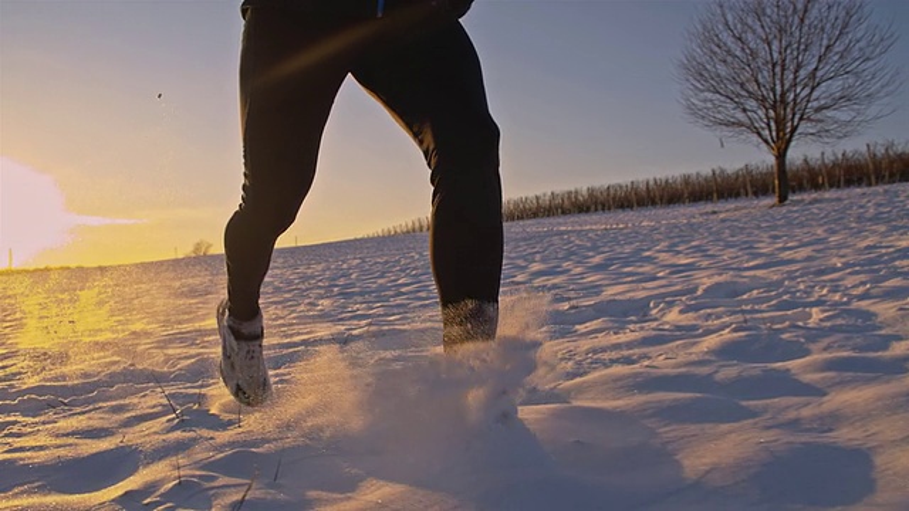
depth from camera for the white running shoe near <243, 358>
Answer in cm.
278.2
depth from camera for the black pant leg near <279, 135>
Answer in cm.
263.5
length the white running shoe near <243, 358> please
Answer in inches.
11.2
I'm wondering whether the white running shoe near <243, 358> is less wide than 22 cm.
yep
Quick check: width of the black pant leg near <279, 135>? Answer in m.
0.194
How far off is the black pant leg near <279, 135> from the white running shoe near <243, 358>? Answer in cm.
59.3
